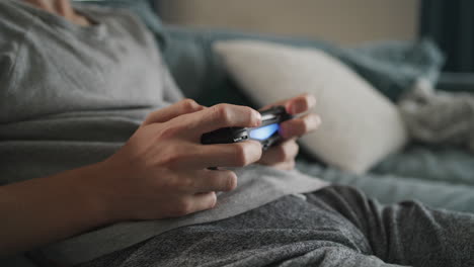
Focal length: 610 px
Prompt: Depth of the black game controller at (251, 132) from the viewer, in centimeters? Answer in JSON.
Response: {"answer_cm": 68.3}

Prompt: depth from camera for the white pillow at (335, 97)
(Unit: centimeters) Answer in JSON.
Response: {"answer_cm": 130.5}

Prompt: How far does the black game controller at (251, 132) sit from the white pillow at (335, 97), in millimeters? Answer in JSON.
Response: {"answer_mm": 656}

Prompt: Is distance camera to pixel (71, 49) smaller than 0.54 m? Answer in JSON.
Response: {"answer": false}

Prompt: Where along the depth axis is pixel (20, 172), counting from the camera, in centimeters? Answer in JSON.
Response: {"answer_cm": 72.0}

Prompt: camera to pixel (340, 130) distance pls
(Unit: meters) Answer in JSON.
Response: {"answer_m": 1.252}

